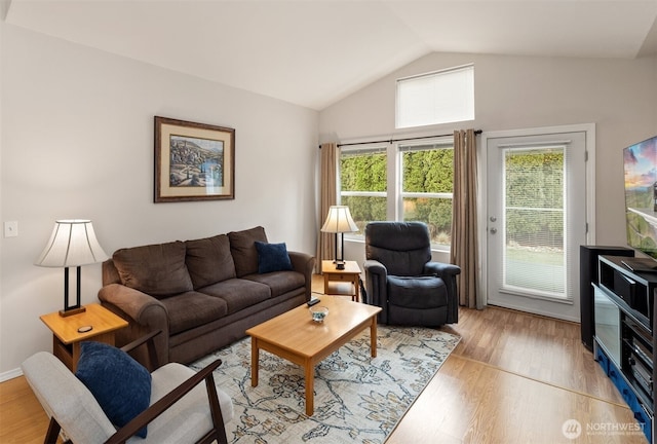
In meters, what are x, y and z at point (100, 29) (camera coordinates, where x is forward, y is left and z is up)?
(2.71, 1.86, 1.57)

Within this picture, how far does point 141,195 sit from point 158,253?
26.5 inches

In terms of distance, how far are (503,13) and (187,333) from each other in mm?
3797

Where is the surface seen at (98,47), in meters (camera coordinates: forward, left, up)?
(2.89, 2.01, 1.51)

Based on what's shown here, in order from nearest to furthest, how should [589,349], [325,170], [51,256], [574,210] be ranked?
[51,256]
[589,349]
[574,210]
[325,170]

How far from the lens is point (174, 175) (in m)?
3.54

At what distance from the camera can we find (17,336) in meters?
2.58

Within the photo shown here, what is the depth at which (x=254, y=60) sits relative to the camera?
12.0 feet

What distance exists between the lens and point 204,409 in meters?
1.57

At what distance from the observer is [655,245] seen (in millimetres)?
2068

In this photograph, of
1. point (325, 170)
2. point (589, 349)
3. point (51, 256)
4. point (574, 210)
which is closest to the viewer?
point (51, 256)

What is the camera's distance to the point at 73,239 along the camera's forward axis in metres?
2.45

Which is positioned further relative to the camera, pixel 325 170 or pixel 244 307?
pixel 325 170

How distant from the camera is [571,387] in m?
2.38

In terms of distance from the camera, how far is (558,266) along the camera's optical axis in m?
3.69

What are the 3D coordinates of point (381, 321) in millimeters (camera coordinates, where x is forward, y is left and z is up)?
(3467, -551, -1033)

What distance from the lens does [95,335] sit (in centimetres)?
219

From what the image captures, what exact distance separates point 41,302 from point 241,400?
1.87m

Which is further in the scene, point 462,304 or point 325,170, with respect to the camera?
point 325,170

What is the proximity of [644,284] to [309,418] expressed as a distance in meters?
2.15

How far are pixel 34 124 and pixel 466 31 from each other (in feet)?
13.2

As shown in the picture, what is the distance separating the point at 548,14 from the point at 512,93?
115cm

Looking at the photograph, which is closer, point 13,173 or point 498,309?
point 13,173
